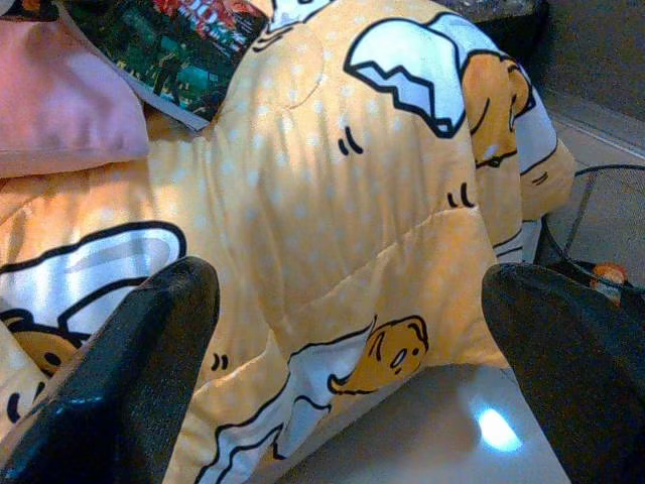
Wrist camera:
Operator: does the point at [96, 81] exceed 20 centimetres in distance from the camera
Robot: yep
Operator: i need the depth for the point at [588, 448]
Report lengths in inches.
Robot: 2.8 inches
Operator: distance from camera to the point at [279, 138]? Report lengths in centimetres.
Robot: 33.4 centimetres
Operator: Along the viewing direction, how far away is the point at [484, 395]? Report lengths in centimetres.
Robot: 75.2 centimetres
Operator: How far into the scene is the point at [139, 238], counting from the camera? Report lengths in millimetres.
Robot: 299 millimetres
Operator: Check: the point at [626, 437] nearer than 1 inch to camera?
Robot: nope
